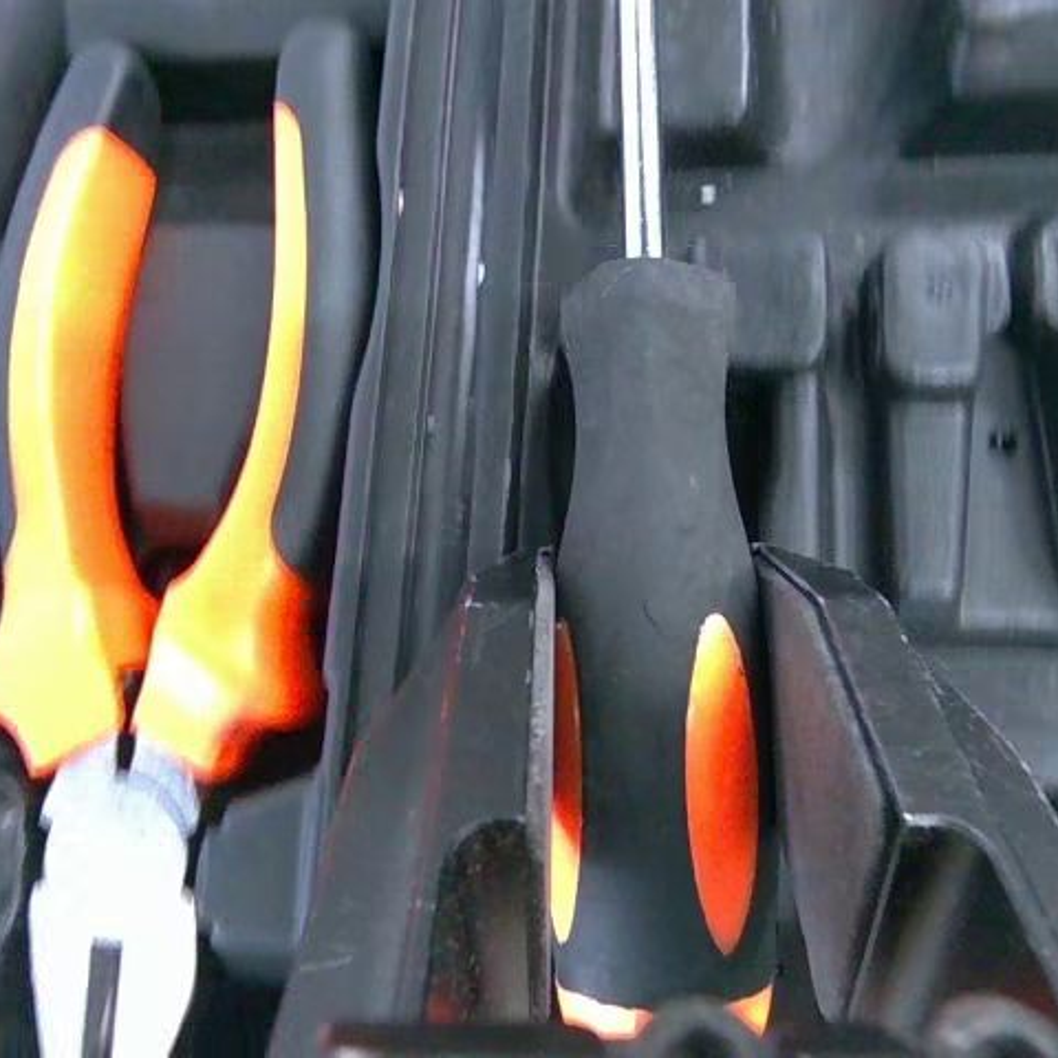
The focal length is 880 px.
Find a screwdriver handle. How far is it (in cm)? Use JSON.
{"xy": [232, 666], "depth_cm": 10.2}
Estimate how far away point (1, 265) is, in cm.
11.6
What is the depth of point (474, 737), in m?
0.06
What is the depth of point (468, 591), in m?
0.09
